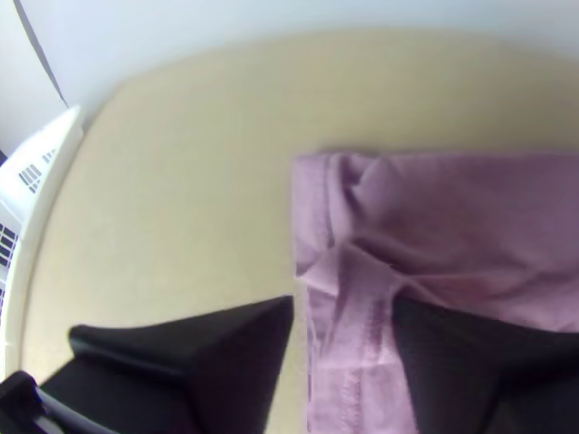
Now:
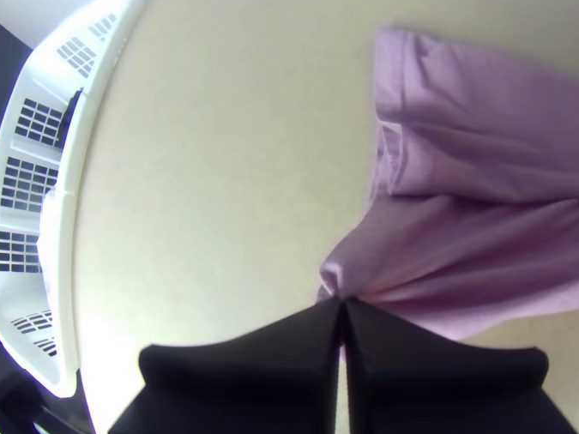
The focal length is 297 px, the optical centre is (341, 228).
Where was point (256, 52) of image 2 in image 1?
[167, 206]
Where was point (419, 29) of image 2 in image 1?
[351, 146]
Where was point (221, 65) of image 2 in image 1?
[133, 222]
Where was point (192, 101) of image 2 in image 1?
[106, 266]
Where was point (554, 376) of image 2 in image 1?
out of view
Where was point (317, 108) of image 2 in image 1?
[230, 277]
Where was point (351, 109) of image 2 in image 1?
[269, 274]
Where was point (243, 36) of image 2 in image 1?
[156, 185]
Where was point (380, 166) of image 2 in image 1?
[312, 350]
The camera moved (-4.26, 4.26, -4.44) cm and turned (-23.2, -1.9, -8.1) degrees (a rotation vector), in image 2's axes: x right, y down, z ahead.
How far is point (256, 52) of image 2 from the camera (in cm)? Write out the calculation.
In image 1: (167, 206)
Lens distortion: too large to triangulate
Depth ≈ 21.9 cm
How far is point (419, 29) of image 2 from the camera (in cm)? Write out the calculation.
In image 1: (351, 146)
Lens distortion: too large to triangulate
Depth ≈ 21.9 cm
